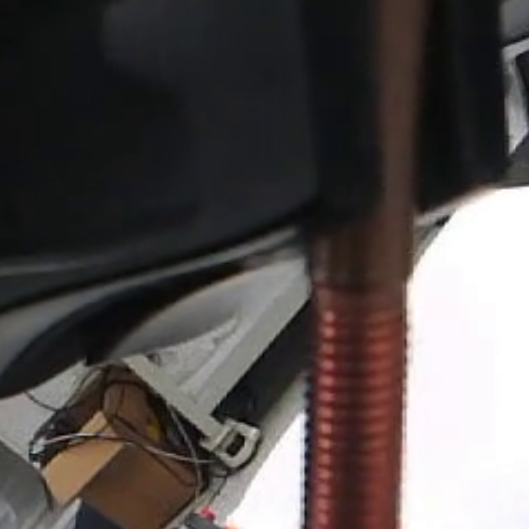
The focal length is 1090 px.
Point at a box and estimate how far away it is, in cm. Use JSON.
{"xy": [136, 487], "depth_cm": 284.6}
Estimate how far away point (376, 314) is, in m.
0.096
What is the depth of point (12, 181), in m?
0.115
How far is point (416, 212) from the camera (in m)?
0.097
